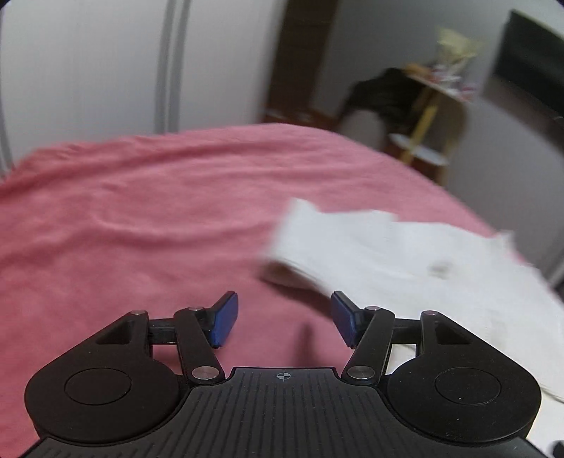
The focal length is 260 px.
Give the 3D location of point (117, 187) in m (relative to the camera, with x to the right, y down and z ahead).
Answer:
(-0.210, -0.061, 0.293)

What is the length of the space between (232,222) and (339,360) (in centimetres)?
17.5

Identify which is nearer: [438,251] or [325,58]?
[438,251]

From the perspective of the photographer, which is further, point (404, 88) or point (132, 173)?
point (404, 88)

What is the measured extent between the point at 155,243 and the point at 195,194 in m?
0.087

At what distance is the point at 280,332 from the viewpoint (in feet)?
0.673

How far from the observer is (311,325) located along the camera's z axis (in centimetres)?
21.4

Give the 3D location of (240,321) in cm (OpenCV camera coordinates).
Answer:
(-3.2, 7.1, 20.7)

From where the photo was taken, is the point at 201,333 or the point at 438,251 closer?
the point at 201,333

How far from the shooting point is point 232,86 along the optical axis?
111.9 centimetres

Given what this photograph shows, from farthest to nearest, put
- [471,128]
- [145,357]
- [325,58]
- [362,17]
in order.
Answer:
[325,58], [362,17], [471,128], [145,357]

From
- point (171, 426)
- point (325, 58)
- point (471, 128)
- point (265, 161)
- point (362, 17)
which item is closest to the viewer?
point (171, 426)

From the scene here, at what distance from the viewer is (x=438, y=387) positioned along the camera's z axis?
5.0cm

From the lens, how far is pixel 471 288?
0.263 meters

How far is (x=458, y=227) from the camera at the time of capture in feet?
1.174

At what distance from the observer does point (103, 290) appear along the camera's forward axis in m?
0.193

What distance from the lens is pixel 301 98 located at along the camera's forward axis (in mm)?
2423

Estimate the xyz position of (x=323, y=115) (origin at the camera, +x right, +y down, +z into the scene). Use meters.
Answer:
(0.406, -1.121, 2.293)

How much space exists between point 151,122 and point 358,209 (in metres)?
1.039

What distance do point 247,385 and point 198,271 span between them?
0.189 meters

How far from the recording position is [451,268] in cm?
28.0

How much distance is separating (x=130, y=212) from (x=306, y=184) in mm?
230

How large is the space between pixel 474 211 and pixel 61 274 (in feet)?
6.577
